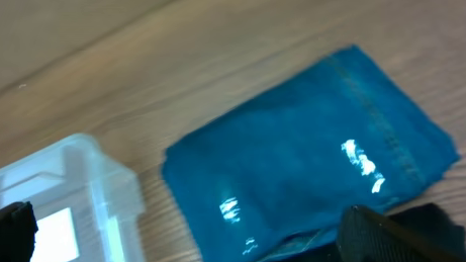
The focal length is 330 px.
<question>Which side edge, left or right, would the black garment at (437, 224) leave the frame through if it took the shortest horizontal path out?</question>
<answer>right</answer>
<question>Should a centred tool travel away from or towards the left side of the frame to grab the black garment at (437, 224)?</question>
<answer>away from</answer>
